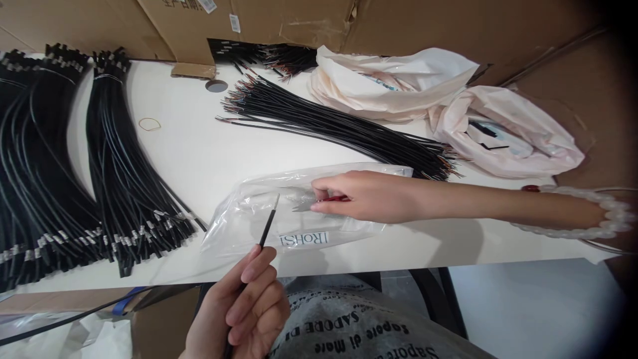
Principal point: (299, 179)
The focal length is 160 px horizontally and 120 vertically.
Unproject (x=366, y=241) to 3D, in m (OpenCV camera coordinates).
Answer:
(0.123, 0.152, 0.292)

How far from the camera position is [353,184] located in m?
0.14

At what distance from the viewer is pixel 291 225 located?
286mm

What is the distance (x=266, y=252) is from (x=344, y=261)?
18.9 centimetres

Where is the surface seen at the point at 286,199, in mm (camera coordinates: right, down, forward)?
(-24, 49, 295)

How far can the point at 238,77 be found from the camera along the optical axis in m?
0.37

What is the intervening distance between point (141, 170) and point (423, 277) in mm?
709

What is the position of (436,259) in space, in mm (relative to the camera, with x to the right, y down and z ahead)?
(258, 199, 296)

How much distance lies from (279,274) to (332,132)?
0.37 meters

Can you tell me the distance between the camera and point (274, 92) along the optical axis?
0.34 meters

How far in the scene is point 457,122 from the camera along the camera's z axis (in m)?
0.34

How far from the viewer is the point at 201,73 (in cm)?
36.2

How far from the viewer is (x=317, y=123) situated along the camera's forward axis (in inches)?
13.28

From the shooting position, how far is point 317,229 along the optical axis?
286 mm

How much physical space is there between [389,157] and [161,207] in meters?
0.44

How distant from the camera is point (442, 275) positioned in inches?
42.21
